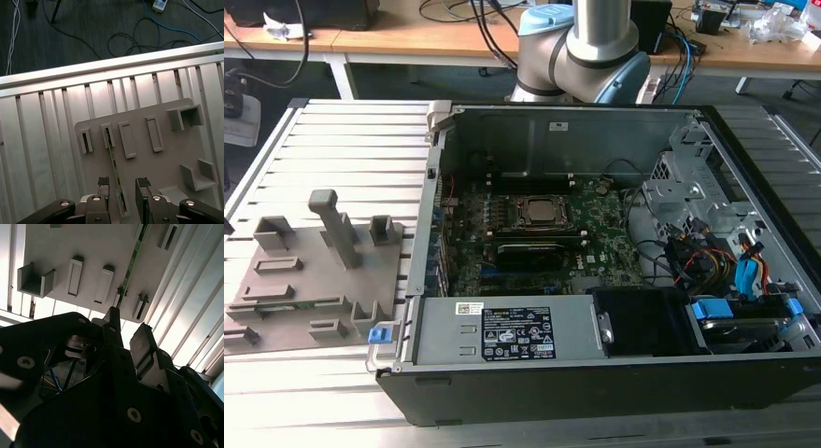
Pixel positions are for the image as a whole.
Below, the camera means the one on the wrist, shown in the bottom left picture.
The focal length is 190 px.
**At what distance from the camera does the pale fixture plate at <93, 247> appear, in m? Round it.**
0.26m.

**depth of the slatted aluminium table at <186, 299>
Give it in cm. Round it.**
30cm.

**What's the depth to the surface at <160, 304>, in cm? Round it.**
31cm.

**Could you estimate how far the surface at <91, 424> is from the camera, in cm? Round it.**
6cm.

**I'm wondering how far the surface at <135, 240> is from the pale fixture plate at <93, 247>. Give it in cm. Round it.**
6cm.

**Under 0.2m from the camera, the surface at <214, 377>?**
No.

